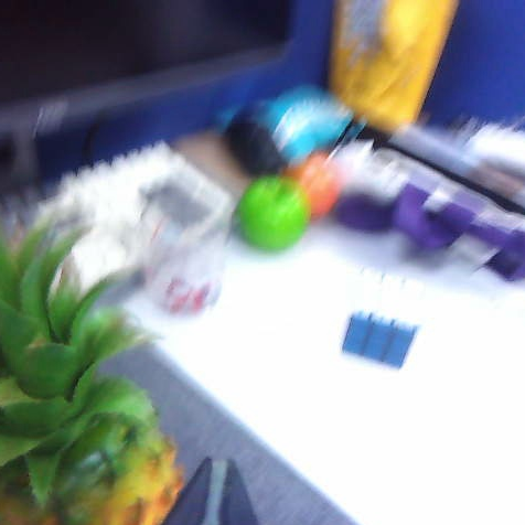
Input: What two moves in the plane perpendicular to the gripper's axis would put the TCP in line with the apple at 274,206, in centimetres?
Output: right: 1.2 centimetres, then down: 11.8 centimetres
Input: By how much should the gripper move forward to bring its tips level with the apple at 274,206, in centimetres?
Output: about 41.9 centimetres
